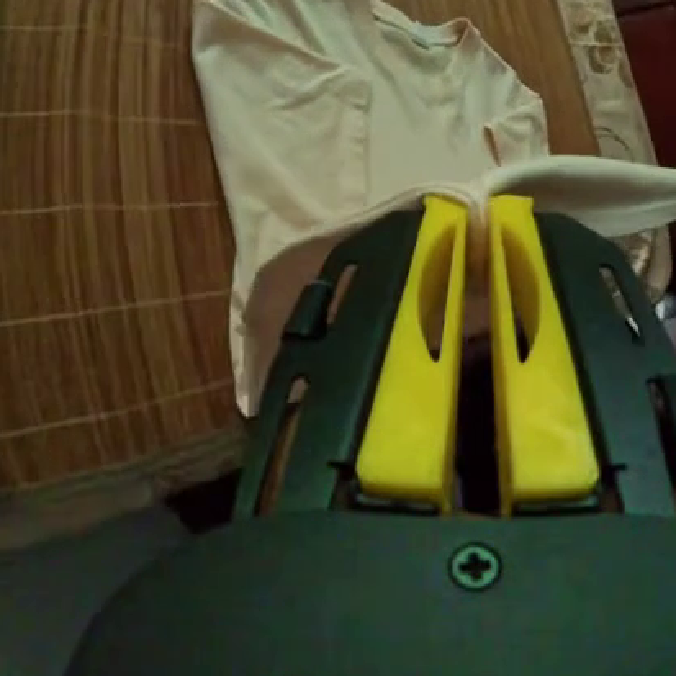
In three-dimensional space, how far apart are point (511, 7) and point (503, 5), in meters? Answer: Close to 0.054m.
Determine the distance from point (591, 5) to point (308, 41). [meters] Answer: Straight line: 1.579m.
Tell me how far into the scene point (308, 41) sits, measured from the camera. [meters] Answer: Roughly 0.740m.
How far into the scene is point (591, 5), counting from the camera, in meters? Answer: Maybe 1.407m.
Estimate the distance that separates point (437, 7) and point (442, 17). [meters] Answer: About 0.030m.
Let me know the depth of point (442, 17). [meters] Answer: I'd say 0.968m.
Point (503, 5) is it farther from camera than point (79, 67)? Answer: yes
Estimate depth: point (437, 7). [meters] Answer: About 0.956m from the camera.
